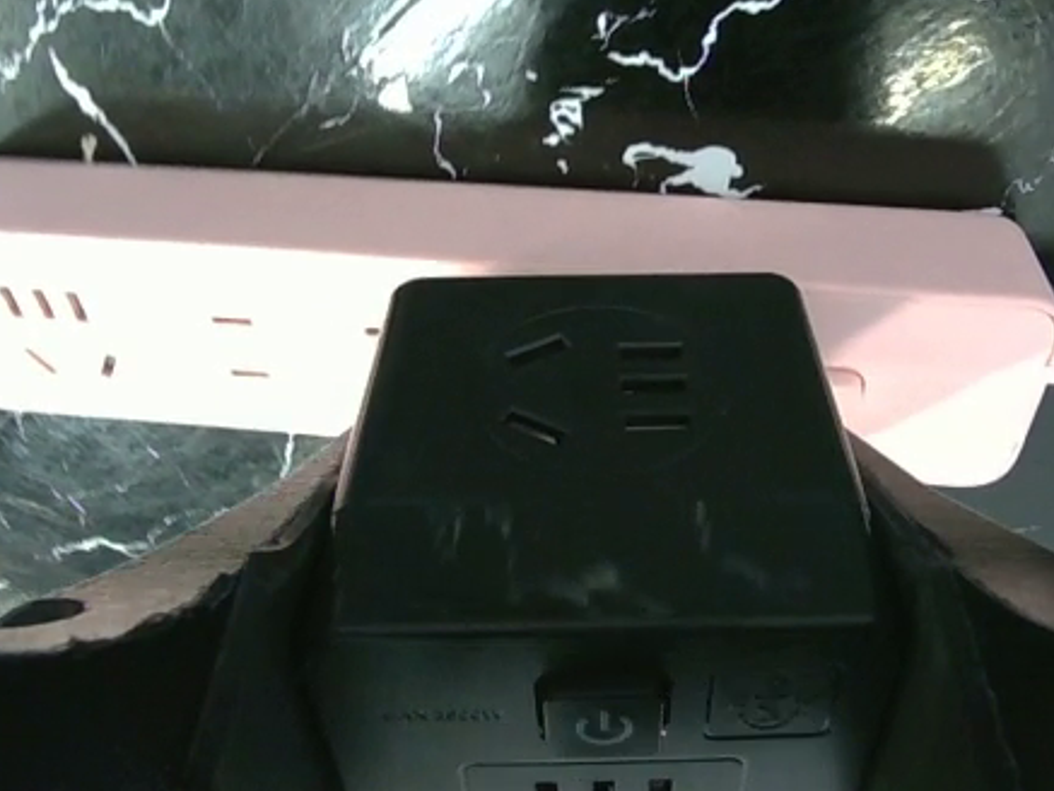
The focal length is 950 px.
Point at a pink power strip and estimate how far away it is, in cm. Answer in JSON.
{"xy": [66, 288], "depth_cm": 16.3}
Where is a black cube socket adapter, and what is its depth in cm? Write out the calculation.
Pixel: (604, 659)
Edges: (334, 576), (876, 576)
Size in pixels = 876 − 334 = 542 px
True size ≈ 5.4 cm
Depth = focal length × true size ÷ size in pixels = 950 × 5.4 ÷ 542 = 9.5 cm
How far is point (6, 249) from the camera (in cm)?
15.9
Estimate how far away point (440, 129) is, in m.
0.166
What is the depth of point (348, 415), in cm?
17.5
